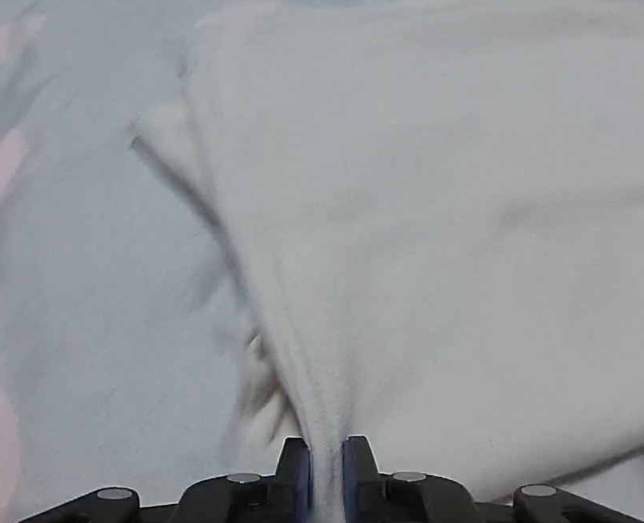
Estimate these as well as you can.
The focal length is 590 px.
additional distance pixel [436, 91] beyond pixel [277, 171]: 3.9 cm
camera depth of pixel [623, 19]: 32.2 cm
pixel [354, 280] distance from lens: 19.0 cm
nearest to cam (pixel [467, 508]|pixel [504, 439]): pixel [467, 508]
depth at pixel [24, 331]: 20.9 cm
